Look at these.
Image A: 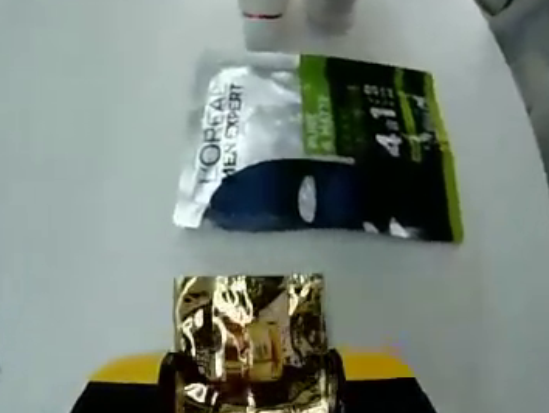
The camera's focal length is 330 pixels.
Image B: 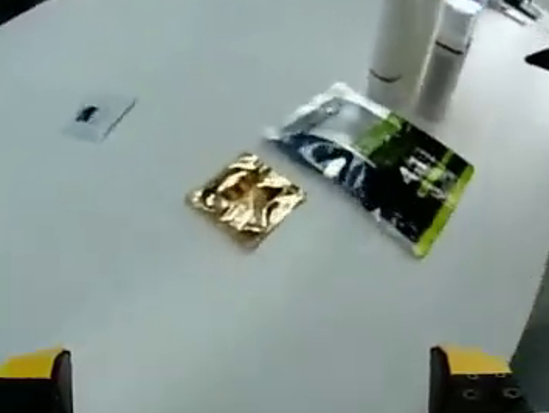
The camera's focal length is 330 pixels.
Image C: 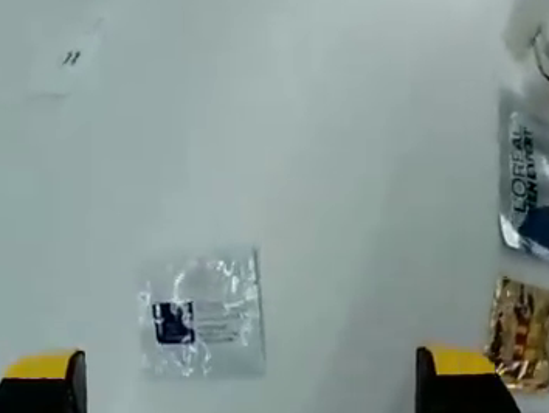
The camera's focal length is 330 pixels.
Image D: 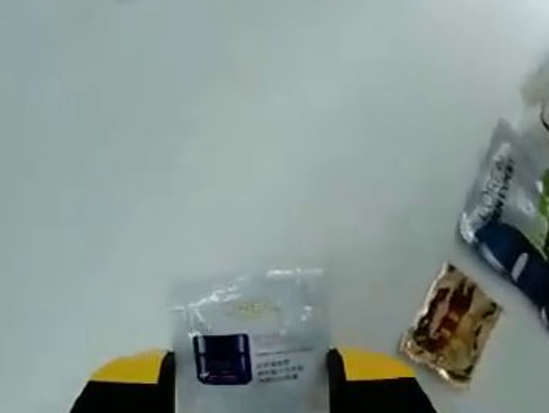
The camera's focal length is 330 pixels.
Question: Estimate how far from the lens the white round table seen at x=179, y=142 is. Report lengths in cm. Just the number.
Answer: 19.2

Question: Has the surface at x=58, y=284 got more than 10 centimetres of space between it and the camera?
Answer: Yes

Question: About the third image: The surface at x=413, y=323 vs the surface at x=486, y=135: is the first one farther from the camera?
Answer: No

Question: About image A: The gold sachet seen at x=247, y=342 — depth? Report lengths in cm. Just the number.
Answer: 12.1

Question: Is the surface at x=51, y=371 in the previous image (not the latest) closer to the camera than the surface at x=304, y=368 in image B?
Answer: Yes

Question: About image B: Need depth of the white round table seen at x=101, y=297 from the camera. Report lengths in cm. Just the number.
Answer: 18.2

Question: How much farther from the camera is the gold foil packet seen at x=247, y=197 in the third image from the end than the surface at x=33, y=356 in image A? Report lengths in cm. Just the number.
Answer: 10.2

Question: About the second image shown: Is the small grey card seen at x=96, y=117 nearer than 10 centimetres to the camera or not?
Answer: No

